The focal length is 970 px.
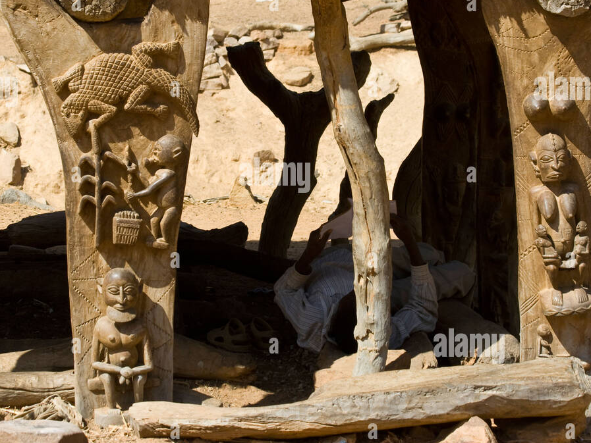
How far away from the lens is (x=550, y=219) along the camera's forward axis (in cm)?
597

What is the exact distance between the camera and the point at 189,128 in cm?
577

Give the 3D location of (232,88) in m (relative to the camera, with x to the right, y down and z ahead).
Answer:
(-1.20, -2.53, 18.46)

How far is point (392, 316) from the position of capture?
22.8 ft

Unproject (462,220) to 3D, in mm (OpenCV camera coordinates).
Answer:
(1462, -12, 8565)

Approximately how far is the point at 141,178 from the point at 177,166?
219mm

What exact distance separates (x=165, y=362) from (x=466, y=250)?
3.49 metres

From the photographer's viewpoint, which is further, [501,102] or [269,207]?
[269,207]

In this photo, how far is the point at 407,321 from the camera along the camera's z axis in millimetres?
6886

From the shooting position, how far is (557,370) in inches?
226

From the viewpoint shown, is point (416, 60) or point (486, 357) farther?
point (416, 60)

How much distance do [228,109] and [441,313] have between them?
11.4 metres

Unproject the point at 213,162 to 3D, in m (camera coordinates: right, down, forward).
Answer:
(-1.43, -1.04, 16.94)

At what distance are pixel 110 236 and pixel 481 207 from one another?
3538 mm

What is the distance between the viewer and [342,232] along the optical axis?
8.16 meters

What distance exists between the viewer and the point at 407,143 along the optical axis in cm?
1720

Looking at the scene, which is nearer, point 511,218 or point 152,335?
point 152,335

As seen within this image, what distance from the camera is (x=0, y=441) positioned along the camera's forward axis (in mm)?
4832

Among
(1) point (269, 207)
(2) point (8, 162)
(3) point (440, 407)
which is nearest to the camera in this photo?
(3) point (440, 407)

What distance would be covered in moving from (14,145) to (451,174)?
9416 mm

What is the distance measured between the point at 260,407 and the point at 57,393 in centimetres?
139

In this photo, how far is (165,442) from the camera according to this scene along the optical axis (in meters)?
5.43

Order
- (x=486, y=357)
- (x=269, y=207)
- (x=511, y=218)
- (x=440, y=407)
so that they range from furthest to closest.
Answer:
(x=269, y=207), (x=511, y=218), (x=486, y=357), (x=440, y=407)
